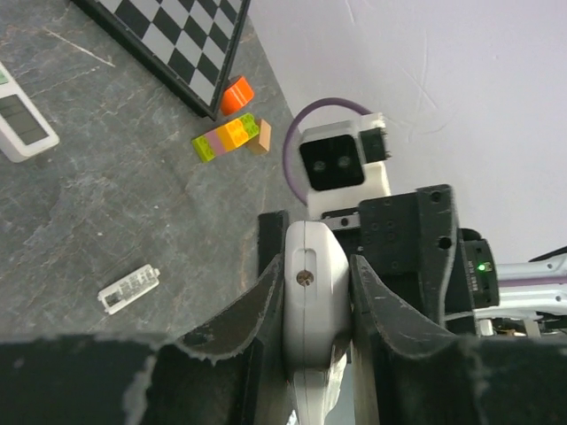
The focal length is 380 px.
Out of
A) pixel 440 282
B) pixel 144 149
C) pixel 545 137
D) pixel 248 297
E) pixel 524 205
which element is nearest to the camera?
pixel 248 297

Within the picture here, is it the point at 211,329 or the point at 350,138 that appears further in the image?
the point at 350,138

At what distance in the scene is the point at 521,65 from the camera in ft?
1.91

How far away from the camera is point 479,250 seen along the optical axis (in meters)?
0.28

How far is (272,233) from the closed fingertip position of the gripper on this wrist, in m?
0.10

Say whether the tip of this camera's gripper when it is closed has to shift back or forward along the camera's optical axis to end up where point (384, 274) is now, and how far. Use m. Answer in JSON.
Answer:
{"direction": "forward", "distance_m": 0.082}

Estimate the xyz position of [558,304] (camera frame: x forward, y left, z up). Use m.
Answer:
(0.364, -0.284, -0.095)

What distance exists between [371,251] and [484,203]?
57.9 centimetres

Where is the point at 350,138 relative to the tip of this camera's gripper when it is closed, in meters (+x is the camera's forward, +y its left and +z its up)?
(0.103, -0.030, 0.068)

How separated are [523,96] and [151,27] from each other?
22.54 inches

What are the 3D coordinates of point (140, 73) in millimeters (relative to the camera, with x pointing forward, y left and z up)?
(459, 163, 160)

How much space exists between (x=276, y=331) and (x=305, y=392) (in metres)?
0.04

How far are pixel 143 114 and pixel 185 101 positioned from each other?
0.223 ft

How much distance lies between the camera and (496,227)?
0.72 meters

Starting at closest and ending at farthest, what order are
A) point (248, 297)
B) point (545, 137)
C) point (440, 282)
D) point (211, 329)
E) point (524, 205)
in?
point (211, 329), point (248, 297), point (440, 282), point (545, 137), point (524, 205)

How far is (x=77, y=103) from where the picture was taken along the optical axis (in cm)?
38.7

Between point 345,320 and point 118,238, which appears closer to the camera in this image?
point 345,320

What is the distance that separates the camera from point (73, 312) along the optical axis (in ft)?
1.11

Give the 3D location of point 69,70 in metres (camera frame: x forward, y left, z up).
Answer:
(0.387, 0.203, 0.136)

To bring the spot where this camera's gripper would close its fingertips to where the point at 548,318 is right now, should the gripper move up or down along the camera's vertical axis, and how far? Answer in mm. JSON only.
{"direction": "down", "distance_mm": 103}

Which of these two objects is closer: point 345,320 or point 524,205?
point 345,320

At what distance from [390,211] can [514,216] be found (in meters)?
0.59

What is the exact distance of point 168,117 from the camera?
0.48 m

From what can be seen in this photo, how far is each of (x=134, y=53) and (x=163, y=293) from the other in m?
0.27

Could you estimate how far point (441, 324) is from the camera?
17.1cm

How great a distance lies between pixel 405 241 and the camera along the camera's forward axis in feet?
0.76

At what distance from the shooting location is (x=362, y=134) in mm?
251
